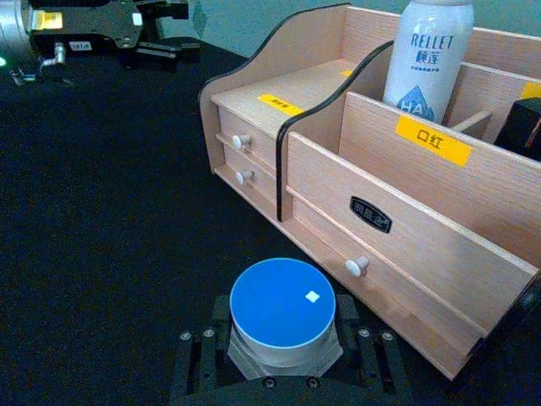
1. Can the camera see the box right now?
yes
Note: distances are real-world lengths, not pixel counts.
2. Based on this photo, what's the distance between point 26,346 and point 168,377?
about 3.9 inches
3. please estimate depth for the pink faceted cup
No pink faceted cup in view, so I can't say.
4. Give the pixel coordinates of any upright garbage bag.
I can't tell, because I don't see any upright garbage bag.
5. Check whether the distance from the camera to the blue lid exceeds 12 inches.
no
